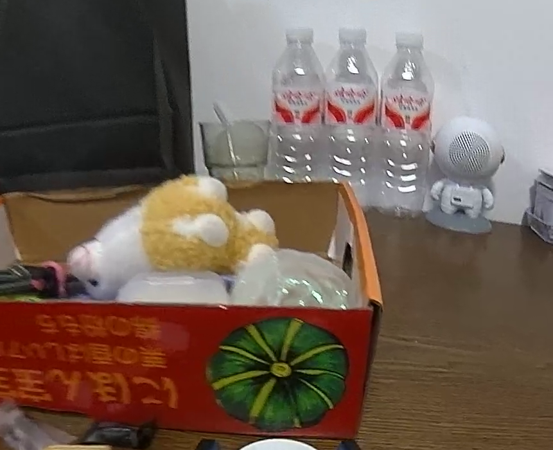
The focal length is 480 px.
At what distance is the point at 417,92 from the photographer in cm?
52.1

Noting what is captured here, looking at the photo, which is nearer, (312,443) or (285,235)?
(312,443)

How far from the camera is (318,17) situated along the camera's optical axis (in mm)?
567

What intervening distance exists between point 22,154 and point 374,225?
452 millimetres

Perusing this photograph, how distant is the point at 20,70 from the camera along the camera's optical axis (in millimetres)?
537

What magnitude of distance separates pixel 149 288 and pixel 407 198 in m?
0.39

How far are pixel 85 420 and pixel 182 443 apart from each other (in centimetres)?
5.4

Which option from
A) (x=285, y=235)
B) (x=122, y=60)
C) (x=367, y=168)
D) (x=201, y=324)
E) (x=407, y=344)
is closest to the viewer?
(x=201, y=324)

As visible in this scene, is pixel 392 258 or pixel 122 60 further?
pixel 122 60

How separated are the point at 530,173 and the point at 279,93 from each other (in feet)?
1.10

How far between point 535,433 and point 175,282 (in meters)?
0.22

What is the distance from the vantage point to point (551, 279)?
1.321 feet

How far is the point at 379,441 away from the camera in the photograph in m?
0.20

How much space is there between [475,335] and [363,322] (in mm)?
162

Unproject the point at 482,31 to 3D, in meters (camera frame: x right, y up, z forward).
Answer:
(0.250, 0.258, 0.530)

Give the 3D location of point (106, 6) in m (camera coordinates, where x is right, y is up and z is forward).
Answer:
(-0.196, 0.271, 0.505)

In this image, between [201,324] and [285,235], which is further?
[285,235]

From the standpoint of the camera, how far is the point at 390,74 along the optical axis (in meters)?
0.54

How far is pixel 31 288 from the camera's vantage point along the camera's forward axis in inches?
12.00

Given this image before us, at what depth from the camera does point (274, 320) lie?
0.18 meters

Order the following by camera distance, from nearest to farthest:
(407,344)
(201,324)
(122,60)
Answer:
(201,324)
(407,344)
(122,60)

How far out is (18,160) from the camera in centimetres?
56.5

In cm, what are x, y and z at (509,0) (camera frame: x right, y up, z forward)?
(28.4, 30.2, 51.0)
